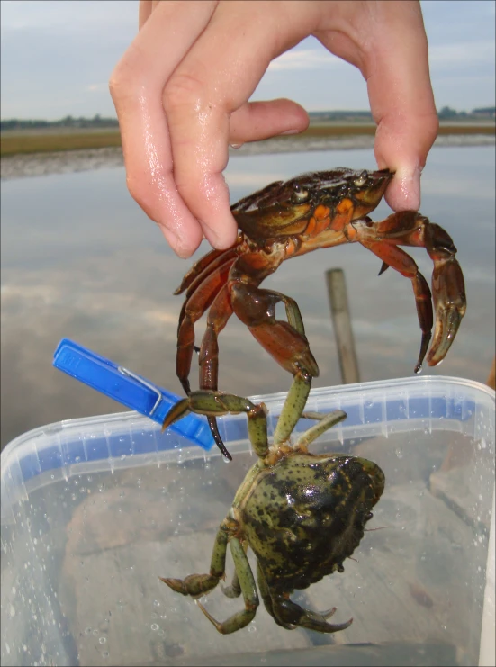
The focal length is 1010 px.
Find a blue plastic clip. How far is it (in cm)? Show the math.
Location: (127, 389)
Edge pixels: (57, 347), (213, 443)
Span in the image = sqrt((213 - 57)^2 + (443 - 347)^2) = 183 px
Real span: about 6.9 cm
Distance from the camera = focal length * real span / span in the image = 1010 * 6.9 / 183 = 38.1 cm
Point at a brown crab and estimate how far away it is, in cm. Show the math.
Location: (296, 236)
Edge pixels: (183, 309), (442, 230)
Span in the image = sqrt((442 - 183)^2 + (309 - 230)^2) = 271 px
Real span: about 9.4 cm
Distance from the camera = focal length * real span / span in the image = 1010 * 9.4 / 271 = 35.0 cm
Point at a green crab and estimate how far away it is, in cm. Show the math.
Location: (284, 512)
Edge pixels: (277, 624), (297, 375)
Span in the image = sqrt((297 - 277)^2 + (624 - 375)^2) = 250 px
Real span: about 9.6 cm
Distance from the camera = focal length * real span / span in the image = 1010 * 9.6 / 250 = 38.8 cm
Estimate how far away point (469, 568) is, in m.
0.44
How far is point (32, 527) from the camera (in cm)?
42.4
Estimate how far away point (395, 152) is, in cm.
35.2
